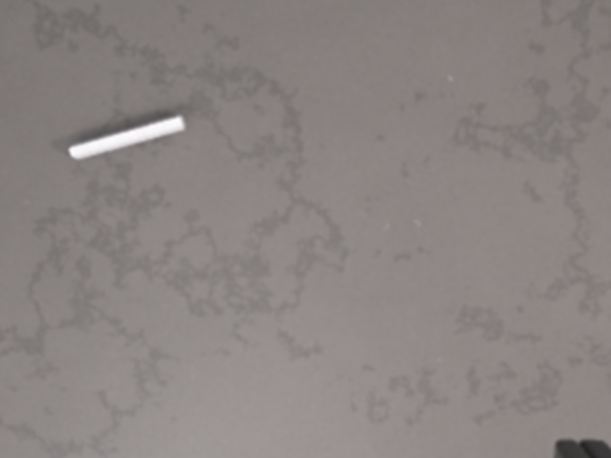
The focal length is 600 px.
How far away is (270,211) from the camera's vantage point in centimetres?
22.0

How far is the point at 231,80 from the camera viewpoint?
0.213m

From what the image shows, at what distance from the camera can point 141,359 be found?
0.238 m

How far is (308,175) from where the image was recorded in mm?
215

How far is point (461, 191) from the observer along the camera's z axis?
0.209 metres

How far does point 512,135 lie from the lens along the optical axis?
0.203 m

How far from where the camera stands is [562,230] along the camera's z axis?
0.206 metres

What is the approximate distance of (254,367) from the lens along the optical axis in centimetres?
23.2

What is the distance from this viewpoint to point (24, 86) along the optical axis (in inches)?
8.79
